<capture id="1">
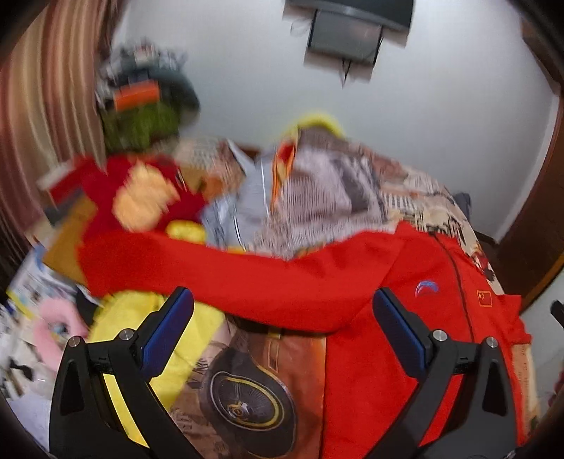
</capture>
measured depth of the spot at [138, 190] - 353 mm
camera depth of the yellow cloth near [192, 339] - 211 mm
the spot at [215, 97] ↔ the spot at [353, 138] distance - 980 mm
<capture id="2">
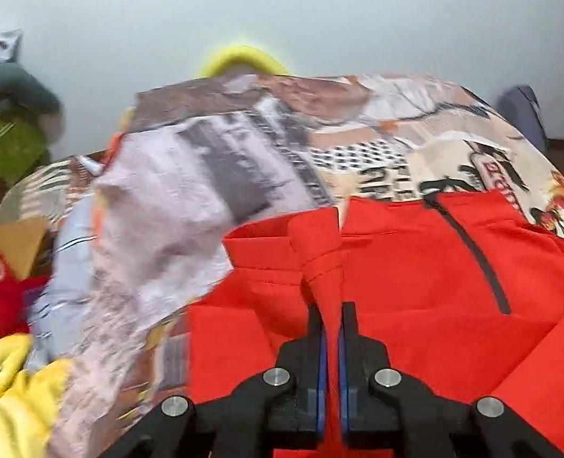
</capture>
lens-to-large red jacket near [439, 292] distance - 255 mm
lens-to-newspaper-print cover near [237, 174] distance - 412 mm
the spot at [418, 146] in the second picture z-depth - 435 mm
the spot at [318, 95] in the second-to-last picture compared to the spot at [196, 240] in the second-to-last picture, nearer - the spot at [196, 240] in the second-to-last picture
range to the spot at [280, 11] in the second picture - 1014 mm
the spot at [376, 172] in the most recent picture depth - 429 mm
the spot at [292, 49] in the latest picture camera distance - 1120 mm
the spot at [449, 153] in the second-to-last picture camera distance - 1149 mm
